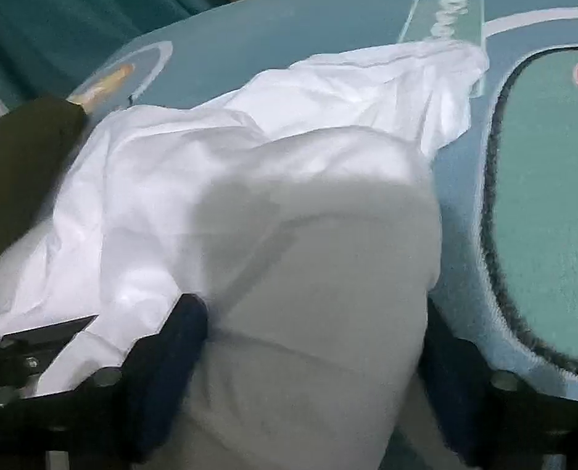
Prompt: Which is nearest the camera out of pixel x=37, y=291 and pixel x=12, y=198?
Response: That's pixel x=37, y=291.

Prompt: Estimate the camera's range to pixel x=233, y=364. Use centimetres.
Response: Somewhere near 10.2 cm.

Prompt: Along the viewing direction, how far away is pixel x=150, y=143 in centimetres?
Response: The camera is 15.9 cm from pixel x=150, y=143.

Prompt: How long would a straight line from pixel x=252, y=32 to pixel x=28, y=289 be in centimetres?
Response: About 31.9 cm.

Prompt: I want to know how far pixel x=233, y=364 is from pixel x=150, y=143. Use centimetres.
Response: Estimated: 10.7 cm.

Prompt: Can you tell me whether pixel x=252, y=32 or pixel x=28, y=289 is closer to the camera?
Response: Pixel x=28, y=289 is closest.

